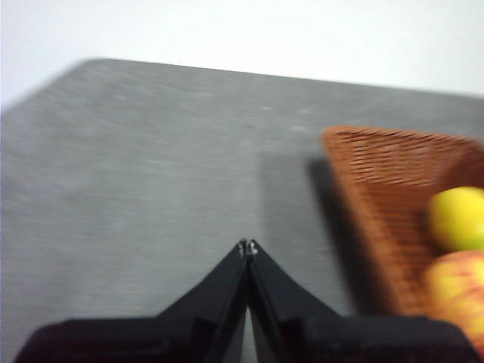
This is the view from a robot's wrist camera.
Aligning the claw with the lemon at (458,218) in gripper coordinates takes 17.1 cm to the right and 5.4 cm down.
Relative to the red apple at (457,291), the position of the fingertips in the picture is higher.
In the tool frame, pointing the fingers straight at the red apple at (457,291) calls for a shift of 13.5 cm to the right and 7.2 cm down.
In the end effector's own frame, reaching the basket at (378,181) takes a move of 14.9 cm to the right, 6.5 cm down and 25.3 cm forward.
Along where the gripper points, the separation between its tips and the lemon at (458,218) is 13.7 cm.
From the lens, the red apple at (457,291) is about 22.2 cm away.
